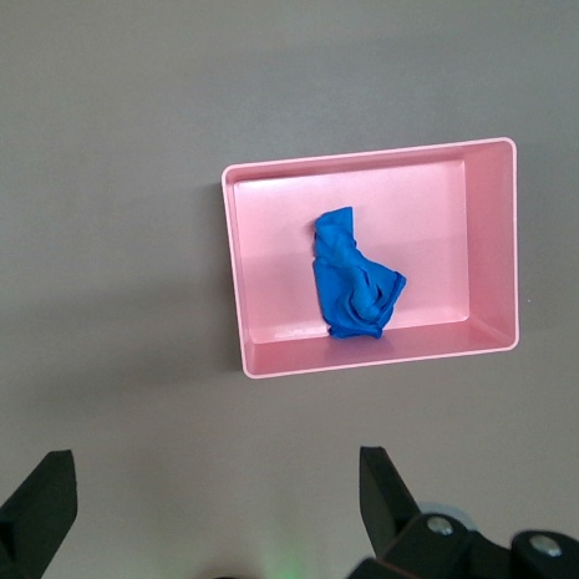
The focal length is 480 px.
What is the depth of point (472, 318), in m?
0.632
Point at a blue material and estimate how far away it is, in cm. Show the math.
Position in the image: (359, 289)
Edges: (347, 207), (370, 335)
Apparent span = sqrt((370 - 347)**2 + (335 - 207)**2) = 130 px
Real span ~ 16.4 cm
Distance from the camera = focal length * real span / apparent span = 480 * 16.4 / 130 = 60.6 cm
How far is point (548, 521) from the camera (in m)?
0.693
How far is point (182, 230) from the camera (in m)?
0.613
